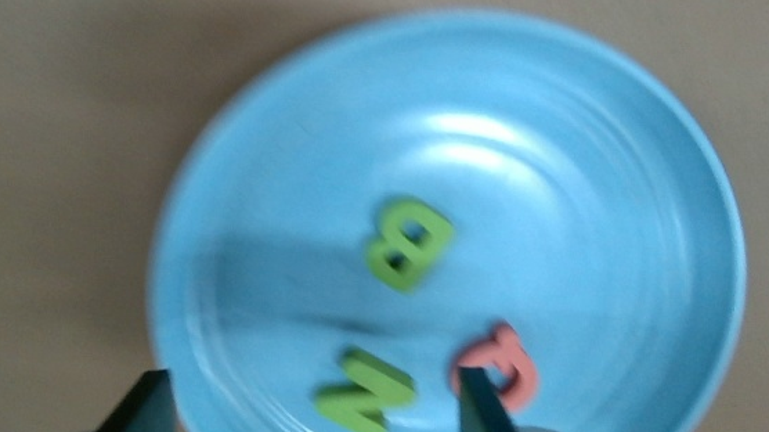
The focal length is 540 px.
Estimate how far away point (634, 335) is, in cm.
19.7
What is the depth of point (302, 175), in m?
0.18
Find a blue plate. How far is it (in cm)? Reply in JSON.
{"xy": [596, 103], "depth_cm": 17.4}
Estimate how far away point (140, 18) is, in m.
0.18
